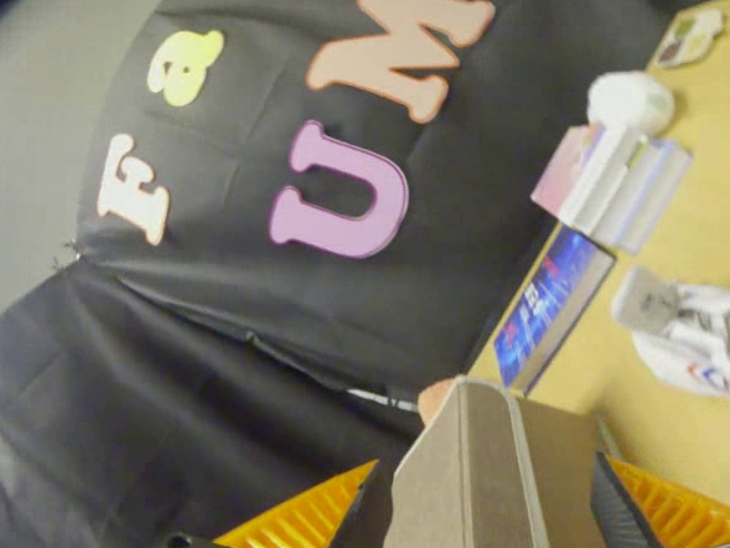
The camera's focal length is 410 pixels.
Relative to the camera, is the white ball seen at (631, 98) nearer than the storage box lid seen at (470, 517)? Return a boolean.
false
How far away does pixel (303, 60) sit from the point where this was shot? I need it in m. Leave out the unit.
0.801
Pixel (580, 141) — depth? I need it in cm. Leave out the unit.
56.6
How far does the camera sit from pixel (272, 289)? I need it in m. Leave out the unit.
1.033
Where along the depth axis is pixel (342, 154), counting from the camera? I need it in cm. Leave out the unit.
86.2
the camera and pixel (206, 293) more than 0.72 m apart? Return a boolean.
true
